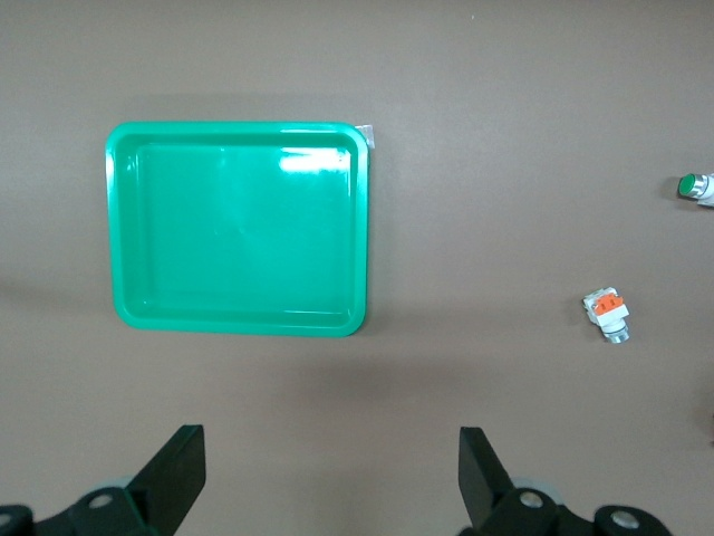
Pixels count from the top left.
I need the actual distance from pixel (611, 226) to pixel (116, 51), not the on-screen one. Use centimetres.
66.3 cm
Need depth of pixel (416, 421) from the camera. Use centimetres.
58.4 cm
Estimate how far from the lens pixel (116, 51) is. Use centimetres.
54.9 cm
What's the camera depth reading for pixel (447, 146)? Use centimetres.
53.4 cm
